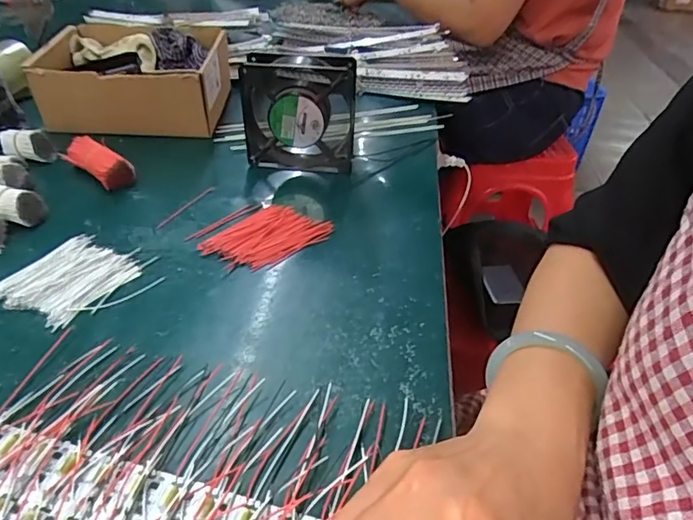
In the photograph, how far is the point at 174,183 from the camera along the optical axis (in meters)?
0.54

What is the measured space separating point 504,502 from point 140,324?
0.962ft

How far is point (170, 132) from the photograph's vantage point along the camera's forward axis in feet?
2.10

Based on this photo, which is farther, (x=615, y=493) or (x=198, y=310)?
(x=198, y=310)

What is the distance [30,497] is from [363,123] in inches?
21.11

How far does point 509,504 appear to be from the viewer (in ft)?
0.71

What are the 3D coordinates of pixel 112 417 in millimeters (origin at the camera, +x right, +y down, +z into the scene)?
(-154, 103, 331)

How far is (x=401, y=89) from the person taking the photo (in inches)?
29.42

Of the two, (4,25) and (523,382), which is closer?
(523,382)

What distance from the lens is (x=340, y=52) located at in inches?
34.75

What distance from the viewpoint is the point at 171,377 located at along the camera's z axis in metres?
0.36

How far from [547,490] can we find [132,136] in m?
0.59

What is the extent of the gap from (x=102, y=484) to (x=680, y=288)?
312 mm

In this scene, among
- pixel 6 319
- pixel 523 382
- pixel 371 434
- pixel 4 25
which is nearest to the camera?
pixel 523 382

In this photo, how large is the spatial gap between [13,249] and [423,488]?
0.43 metres

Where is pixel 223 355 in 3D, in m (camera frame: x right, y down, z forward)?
(-0.090, 0.070, 0.373)

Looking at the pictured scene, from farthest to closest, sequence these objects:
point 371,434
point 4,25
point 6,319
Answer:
point 4,25, point 6,319, point 371,434

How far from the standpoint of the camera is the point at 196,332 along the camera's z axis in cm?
39.4

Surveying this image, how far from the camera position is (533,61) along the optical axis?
1.04m

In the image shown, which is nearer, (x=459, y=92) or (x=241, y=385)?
(x=241, y=385)

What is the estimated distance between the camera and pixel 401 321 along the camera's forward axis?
1.349 feet

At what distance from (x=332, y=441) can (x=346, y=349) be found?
0.08m

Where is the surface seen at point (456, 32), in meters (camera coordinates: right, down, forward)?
(0.217, -0.454, 1.044)
